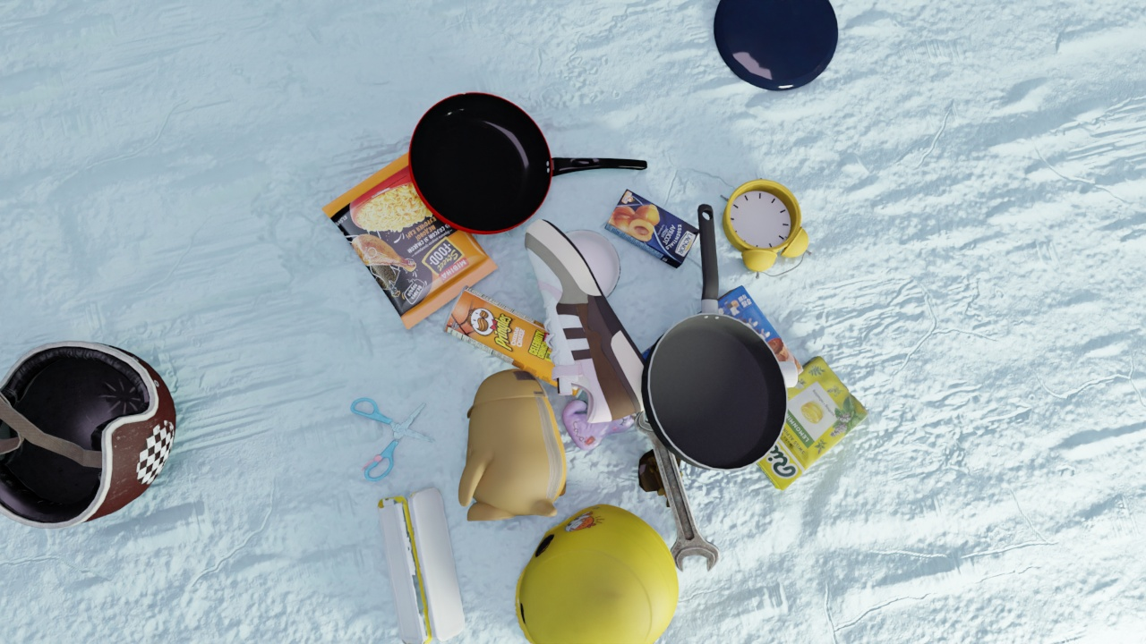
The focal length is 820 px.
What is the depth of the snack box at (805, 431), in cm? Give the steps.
Edge pixels: (758, 465), (846, 387)
Actual span parallel to the image plane ≈ 17.4 cm
Span in pixels = √((846 - 758)² + (465 - 387)²) = 118 px
Distance = focal length × actual span / span in pixels = 820 × 17.4 / 118 = 120.9 cm
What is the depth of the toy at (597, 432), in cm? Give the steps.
Edge pixels: (564, 407), (629, 428)
Actual span parallel to the image plane ≈ 10.0 cm
Span in pixels = √((629 - 564)² + (428 - 407)²) = 68 px
Distance = focal length × actual span / span in pixels = 820 × 10.0 / 68 = 120.6 cm
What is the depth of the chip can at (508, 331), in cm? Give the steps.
Edge pixels: (444, 327), (558, 384)
Actual span parallel to the image plane ≈ 18.2 cm
Span in pixels = √((558 - 444)² + (384 - 327)²) = 127 px
Distance = focal length × actual span / span in pixels = 820 × 18.2 / 127 = 117.5 cm
